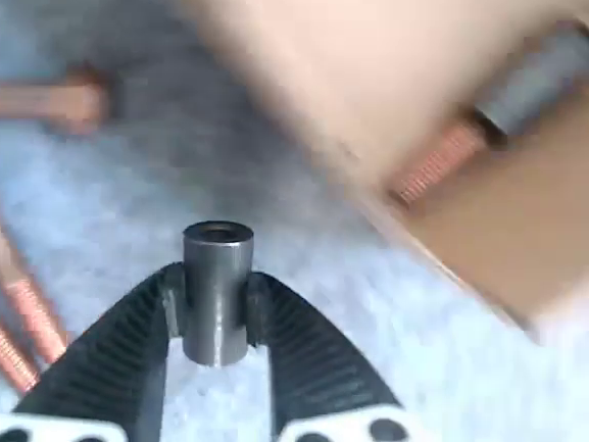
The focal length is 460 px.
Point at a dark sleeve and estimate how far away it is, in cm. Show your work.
Location: (216, 297)
Endpoints: (212, 365), (219, 222)
Size in pixels = sqrt((219 - 212)^2 + (365 - 222)^2) = 143 px
Physical size ≈ 3.7 cm
Depth = focal length * physical size / size in pixels = 460 * 3.7 / 143 = 11.9 cm
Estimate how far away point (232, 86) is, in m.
0.14
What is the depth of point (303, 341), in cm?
9.8
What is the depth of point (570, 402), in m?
0.18
